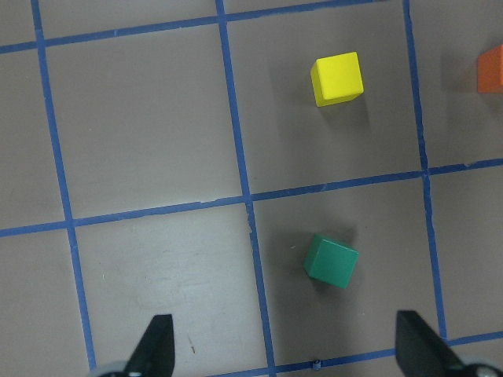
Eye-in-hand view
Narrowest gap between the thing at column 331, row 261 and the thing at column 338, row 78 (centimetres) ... 16.2 cm
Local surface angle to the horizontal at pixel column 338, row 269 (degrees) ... 1 deg
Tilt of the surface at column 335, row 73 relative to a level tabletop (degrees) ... 2 deg
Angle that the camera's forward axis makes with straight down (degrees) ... 2 deg
